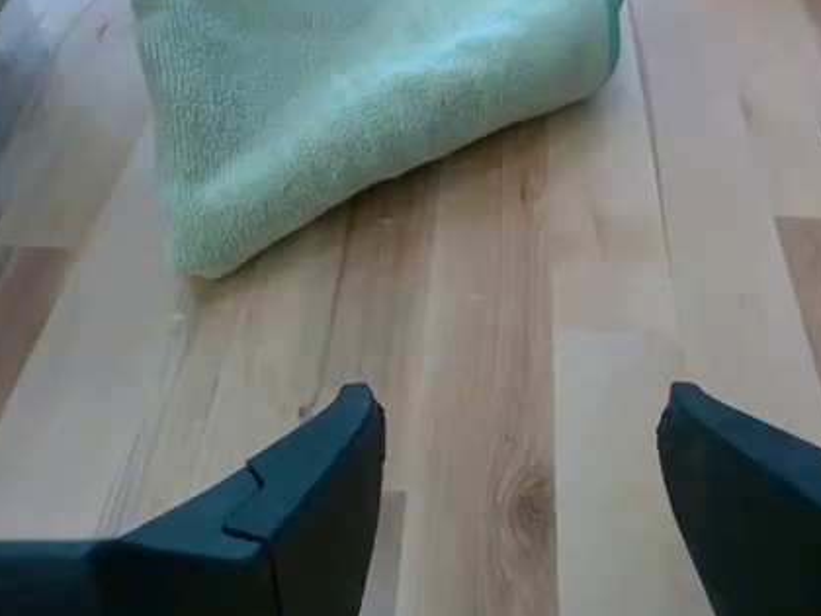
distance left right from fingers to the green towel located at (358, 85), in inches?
1.9 in to the left
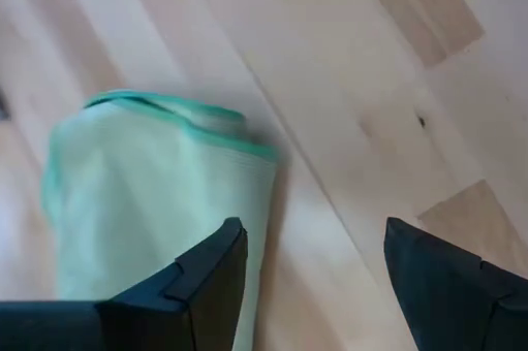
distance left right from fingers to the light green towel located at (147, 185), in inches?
3.9 in to the left
